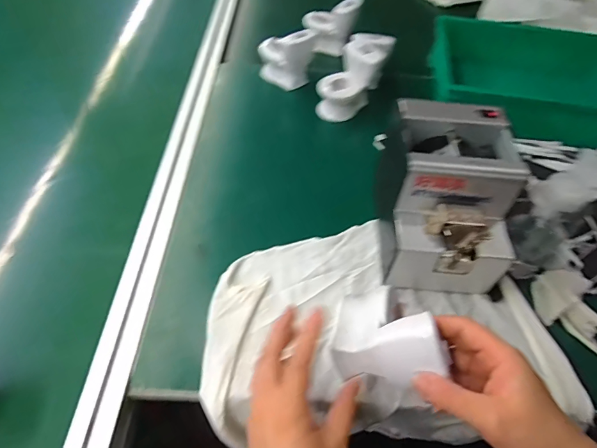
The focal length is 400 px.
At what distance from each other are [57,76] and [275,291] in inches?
64.50

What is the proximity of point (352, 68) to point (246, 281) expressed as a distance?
1.314ft

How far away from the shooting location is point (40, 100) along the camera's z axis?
1.59m

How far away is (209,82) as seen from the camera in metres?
0.73

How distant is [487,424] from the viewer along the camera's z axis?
0.29 m

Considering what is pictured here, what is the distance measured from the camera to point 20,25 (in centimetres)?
148.4

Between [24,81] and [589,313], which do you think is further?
[24,81]

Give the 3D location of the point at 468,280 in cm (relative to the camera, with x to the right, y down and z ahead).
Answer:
(19.9, 6.7, 47.4)

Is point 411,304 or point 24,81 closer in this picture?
point 411,304

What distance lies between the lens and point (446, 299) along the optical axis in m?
0.47

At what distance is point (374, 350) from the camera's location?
0.33 meters

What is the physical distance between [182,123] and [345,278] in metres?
0.37

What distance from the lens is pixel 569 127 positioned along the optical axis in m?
0.64

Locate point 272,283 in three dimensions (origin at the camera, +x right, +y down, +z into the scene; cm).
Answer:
(-3.0, 7.0, 47.4)

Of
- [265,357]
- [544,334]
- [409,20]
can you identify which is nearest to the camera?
[265,357]

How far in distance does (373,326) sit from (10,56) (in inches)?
69.19

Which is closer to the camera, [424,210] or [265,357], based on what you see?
[265,357]

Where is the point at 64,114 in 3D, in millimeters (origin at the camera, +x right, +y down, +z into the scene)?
(-972, -457, 1677)

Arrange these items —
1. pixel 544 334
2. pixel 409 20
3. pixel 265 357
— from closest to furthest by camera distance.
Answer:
pixel 265 357 < pixel 544 334 < pixel 409 20

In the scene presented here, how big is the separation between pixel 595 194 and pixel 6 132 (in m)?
1.81

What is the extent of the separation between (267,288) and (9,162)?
154.1 cm

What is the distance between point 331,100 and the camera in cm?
65.4

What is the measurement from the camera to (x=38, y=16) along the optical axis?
1.51 meters
